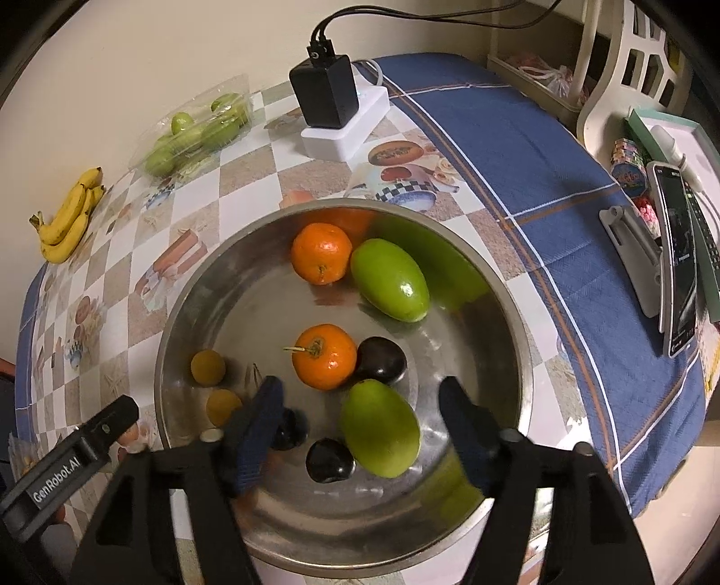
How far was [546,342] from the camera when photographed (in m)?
0.152

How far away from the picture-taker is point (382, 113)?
244 millimetres

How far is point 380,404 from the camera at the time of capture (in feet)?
0.404

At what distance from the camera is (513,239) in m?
0.181

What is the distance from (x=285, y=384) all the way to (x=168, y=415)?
3.48 inches

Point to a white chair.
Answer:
(630, 68)

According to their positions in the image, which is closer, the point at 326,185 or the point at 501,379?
the point at 501,379

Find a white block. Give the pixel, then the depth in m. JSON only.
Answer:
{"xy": [336, 141], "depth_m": 0.209}

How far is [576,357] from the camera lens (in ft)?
0.476

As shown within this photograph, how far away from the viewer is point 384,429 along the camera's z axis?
11.9 cm

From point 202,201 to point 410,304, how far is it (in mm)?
243

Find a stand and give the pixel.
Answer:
(632, 258)

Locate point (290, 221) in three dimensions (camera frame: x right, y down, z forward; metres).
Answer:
(-0.046, -0.060, 0.178)

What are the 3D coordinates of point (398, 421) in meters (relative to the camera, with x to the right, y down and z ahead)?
(0.018, 0.052, 0.120)

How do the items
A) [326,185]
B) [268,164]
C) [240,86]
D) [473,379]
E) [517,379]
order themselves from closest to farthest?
1. [517,379]
2. [473,379]
3. [326,185]
4. [268,164]
5. [240,86]

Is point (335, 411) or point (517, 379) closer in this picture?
point (517, 379)

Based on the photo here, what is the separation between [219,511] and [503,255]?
0.208 metres

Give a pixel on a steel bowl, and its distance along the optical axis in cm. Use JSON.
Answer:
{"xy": [180, 315], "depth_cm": 16.5}

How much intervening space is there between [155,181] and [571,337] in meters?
0.505

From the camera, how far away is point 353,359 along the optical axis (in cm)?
14.6

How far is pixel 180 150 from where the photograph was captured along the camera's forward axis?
0.247 m
